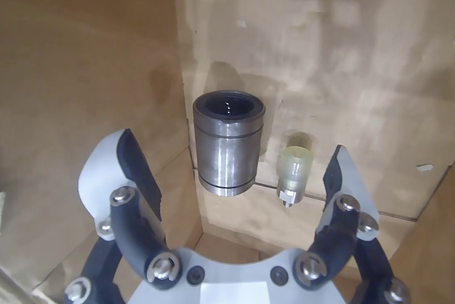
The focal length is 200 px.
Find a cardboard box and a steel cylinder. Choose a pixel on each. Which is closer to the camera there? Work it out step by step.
Cardboard box: pixel (74, 66), depth ≈ 9.7 cm
Steel cylinder: pixel (228, 149), depth ≈ 12.9 cm
Depths: 9.7 < 12.9
Closer: cardboard box
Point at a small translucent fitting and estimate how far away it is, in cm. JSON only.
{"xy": [294, 176], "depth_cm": 16.5}
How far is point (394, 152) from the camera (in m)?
0.147
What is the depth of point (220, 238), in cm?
27.4
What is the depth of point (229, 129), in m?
0.121
